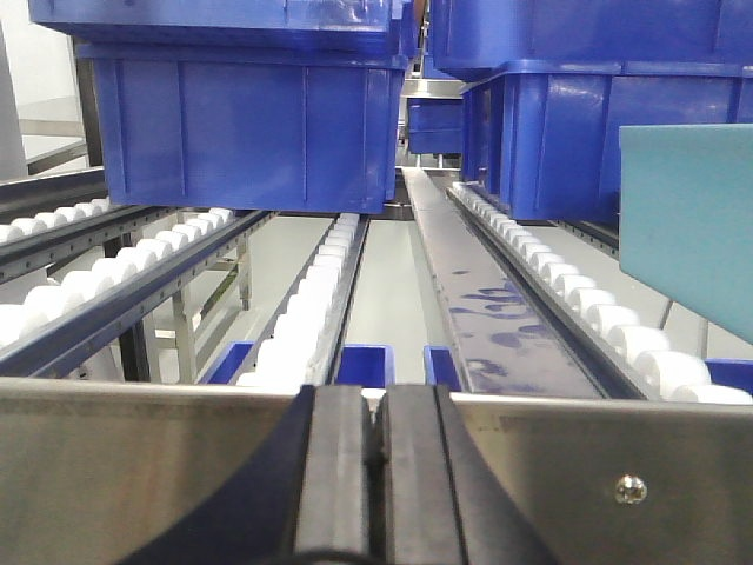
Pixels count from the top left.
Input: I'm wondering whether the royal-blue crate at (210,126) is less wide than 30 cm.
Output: yes
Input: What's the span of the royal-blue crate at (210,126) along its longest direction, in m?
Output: 0.329 m
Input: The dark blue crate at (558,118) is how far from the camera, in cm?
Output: 60.9 cm
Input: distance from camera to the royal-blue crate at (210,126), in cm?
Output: 65.2 cm
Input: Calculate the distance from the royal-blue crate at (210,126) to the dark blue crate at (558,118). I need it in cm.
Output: 37.7 cm
